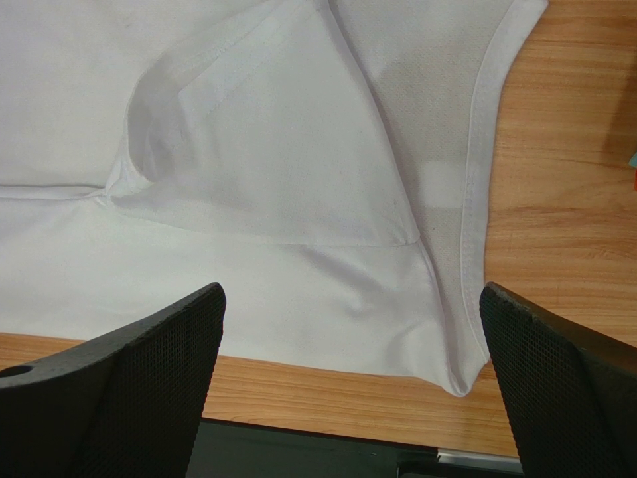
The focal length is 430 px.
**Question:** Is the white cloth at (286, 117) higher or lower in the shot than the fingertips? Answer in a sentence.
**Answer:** In the shot, the white cloth at (286, 117) appears higher than the fingertips.

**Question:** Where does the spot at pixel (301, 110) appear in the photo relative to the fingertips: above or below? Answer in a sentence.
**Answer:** In the photo, the spot at pixel (301, 110) is above the fingertips.

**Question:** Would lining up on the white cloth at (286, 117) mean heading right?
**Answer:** No

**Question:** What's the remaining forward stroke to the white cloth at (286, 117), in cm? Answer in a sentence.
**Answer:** Moving straight along its axis, the tool tip reaches the level of the white cloth at (286, 117) after 11.9 centimetres.

